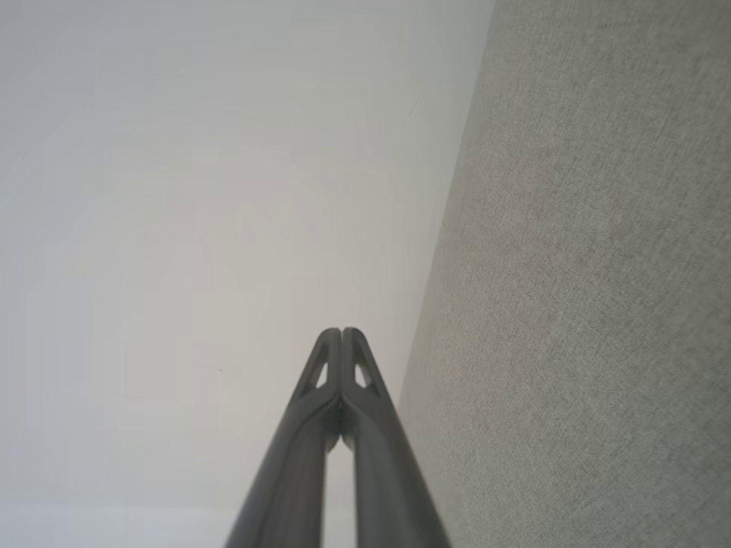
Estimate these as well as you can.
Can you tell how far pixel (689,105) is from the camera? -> Pixel (689,105) has a depth from the camera of 13.3 cm.
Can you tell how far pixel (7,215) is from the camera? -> Pixel (7,215) has a depth from the camera of 46.5 cm.
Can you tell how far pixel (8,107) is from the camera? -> Pixel (8,107) has a depth from the camera of 41.4 cm.
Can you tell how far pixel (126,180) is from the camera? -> Pixel (126,180) has a depth from the camera of 47.8 cm.
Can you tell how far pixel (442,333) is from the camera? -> Pixel (442,333) has a depth from the camera of 36.5 cm.
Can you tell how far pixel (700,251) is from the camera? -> Pixel (700,251) has a depth from the camera of 13.0 cm.
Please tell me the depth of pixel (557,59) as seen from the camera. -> Pixel (557,59) has a depth from the camera of 20.7 cm.
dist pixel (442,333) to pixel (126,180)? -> Going straight from pixel (442,333) to pixel (126,180) covers 44.9 cm.
